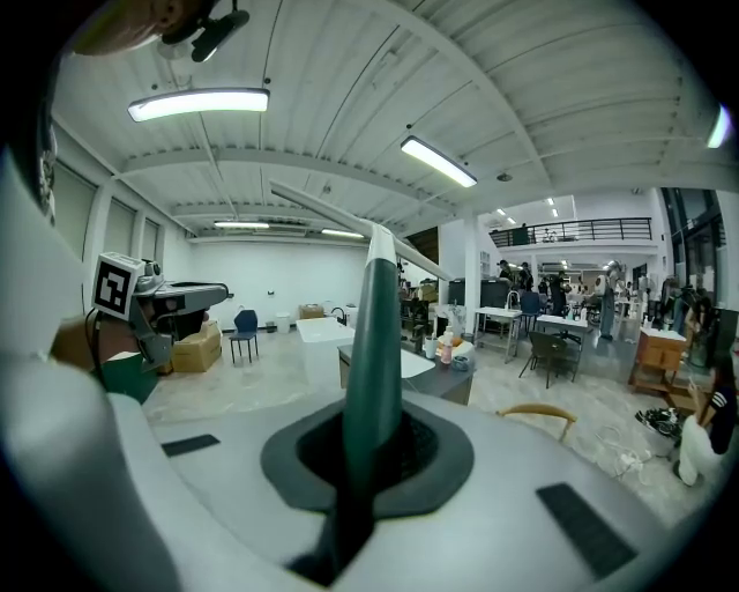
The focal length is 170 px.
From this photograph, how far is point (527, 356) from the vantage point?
234.7cm

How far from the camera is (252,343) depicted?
3.33 meters

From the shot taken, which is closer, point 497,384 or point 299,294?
point 497,384

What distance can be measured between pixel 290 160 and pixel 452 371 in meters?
2.74

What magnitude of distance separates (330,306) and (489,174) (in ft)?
16.51

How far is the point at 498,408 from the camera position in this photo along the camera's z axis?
55.82 inches

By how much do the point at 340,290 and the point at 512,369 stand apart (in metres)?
4.83

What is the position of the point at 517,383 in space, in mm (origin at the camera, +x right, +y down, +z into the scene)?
(1905, 1088, 1771)

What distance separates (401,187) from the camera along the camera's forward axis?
8.457ft

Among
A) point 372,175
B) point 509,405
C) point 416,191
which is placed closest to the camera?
point 509,405

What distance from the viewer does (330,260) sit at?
5.31 m

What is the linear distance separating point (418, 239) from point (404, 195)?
2611mm

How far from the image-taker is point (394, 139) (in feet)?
5.24

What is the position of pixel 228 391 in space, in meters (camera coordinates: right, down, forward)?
(-1.796, 1.131, 1.657)

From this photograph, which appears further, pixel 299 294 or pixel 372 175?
pixel 299 294

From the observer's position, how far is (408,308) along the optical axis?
15.086 ft

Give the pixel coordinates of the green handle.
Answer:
(378, 337)

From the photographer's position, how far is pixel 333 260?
534.2 cm

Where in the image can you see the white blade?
[336, 215]
